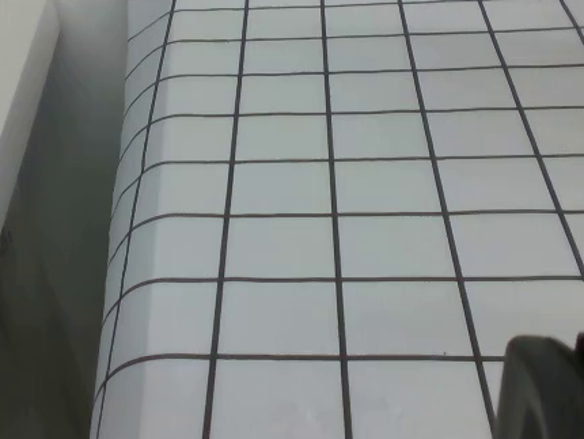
[request] Can you tell how far the spot at 295,369 is from the camera?
[reply] 30.0cm
[request] I wonder if the spot at 152,287 is further away from the camera than the spot at 443,27. Yes or no?
[reply] no
[request] What's the camera depth reading for the spot at 268,341?
[reply] 30.9cm
[request] Please tell me the depth of the spot at 467,193 as seen from the camera.
[reply] 36.8cm
[request] When you look at this photo, can you tell me which of the two, the spot at 374,67 or the spot at 125,291, is positioned farther away from the camera that took it?
[reply] the spot at 374,67
